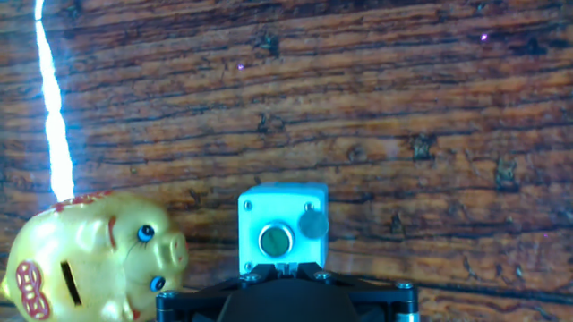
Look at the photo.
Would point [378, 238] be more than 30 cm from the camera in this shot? yes
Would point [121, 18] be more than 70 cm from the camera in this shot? no
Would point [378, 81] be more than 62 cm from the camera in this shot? no
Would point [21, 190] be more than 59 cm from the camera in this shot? no
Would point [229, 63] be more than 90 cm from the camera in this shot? no
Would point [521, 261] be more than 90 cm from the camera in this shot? no
